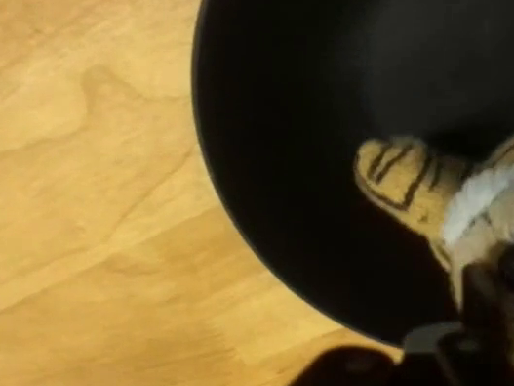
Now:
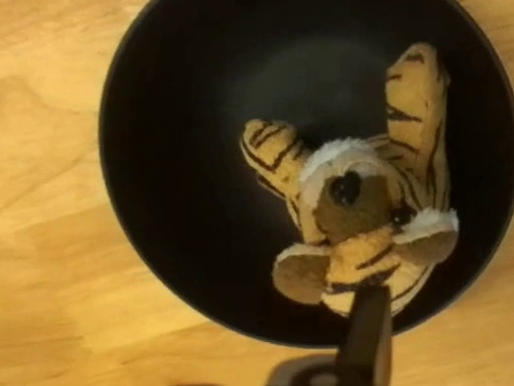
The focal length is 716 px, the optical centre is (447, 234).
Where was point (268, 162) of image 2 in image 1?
moved
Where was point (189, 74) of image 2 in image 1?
[296, 29]
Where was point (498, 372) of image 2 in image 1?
out of view
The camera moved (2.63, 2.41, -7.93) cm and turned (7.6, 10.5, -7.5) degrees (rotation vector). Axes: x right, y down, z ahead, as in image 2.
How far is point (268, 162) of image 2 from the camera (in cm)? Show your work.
In image 1: it moved, so can't triangulate
Estimated depth ~ 32.6 cm
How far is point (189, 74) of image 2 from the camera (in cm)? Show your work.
In image 1: (296, 29)
Lens distortion: small
Without the rotation = (296, 29) rotated by (-7.6, -10.5, 7.5) degrees = (182, 94)
Parallax in y = 94 - 74 = 20 px
Pixels from centre = 94 - 234 = -140 px
Depth = (focal length * move down - pixels from centre * move ahead) / parallax = (716 * 2.41 - (-140) * (-7.93)) / 20 = (1725.56 - 1110.2) / 20 = 615.36 / 20 = 30.8 cm
